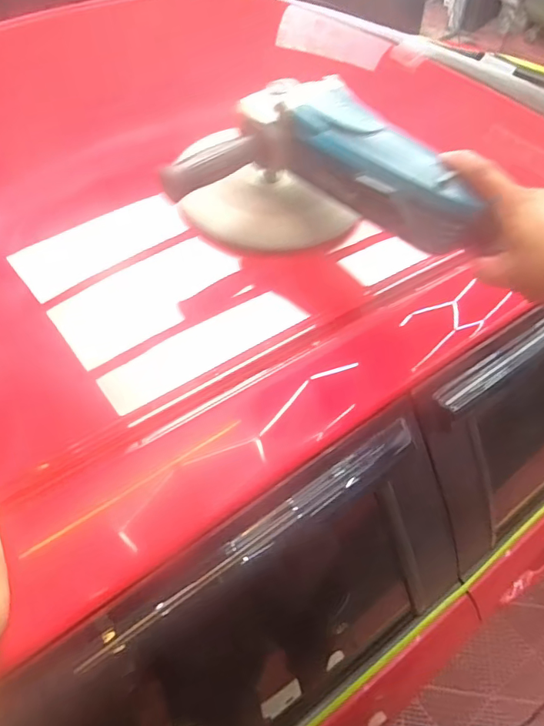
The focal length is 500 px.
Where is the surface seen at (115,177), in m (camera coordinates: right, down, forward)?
(-0.204, -0.242, 0.651)

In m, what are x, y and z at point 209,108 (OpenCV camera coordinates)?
(-0.097, -0.394, 0.777)

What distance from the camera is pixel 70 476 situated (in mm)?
452

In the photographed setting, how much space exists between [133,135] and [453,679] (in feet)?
5.968

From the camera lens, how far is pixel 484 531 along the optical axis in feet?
2.492

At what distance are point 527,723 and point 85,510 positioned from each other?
1786mm

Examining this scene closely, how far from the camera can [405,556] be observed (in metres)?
0.645

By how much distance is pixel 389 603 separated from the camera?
2.562 feet

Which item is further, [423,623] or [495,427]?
[495,427]

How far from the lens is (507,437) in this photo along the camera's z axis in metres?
1.555

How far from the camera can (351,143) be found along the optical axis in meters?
0.472

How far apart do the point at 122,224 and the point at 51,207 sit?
0.285ft

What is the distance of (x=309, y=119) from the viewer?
1.597 ft

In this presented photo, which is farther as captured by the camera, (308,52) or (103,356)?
(308,52)

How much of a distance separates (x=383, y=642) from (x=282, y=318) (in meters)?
0.520

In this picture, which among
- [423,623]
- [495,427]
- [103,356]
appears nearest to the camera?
[103,356]

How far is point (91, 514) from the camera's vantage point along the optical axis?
450mm

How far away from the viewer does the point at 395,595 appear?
77.5 centimetres

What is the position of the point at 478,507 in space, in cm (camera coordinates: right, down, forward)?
(28.9, 20.2, 70.8)

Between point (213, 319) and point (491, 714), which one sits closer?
point (213, 319)

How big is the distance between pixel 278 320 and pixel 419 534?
326mm

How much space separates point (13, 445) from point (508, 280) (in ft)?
1.472

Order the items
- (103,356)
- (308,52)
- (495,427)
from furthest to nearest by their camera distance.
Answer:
(495,427) → (308,52) → (103,356)
